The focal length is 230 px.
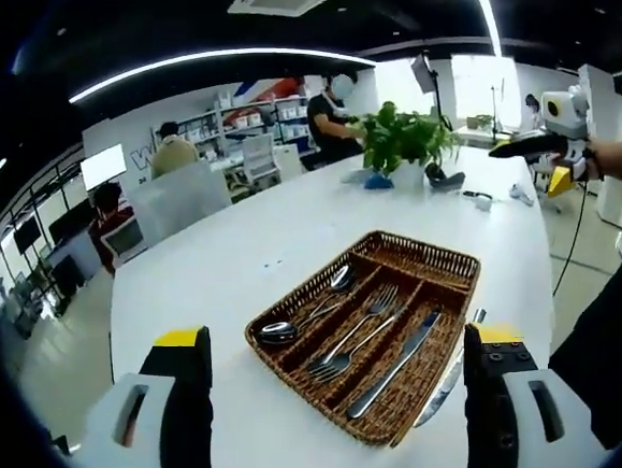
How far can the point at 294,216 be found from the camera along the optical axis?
769mm

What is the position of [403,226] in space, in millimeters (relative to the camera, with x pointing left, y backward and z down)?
(-253, -585, -20)

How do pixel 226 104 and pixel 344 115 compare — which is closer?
pixel 344 115

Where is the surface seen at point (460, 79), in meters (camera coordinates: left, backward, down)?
(-3.234, -3.315, -3.474)

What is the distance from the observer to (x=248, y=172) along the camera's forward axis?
259.3cm

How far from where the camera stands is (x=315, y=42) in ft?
11.08

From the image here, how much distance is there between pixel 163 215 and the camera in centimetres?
88.3

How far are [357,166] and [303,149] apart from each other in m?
4.02

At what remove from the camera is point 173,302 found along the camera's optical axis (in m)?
0.46

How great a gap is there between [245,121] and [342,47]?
2784 mm

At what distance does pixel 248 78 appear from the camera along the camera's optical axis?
3.92m

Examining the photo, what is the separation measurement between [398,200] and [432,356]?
587 millimetres

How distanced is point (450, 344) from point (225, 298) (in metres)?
0.43

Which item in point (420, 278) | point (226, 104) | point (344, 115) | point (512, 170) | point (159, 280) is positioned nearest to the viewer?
point (420, 278)

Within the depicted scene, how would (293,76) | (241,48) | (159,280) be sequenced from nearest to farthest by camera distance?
1. (159,280)
2. (241,48)
3. (293,76)

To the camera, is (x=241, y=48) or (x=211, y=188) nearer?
(x=211, y=188)

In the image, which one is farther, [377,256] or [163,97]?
[163,97]

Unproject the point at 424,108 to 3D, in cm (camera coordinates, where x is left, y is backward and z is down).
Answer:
(-250.6, -404.8, -284.5)

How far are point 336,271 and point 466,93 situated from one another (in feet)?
17.89

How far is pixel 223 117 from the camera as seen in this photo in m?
4.07

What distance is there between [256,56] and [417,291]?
5244 millimetres

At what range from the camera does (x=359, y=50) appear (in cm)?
397.0

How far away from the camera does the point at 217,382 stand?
27.7cm
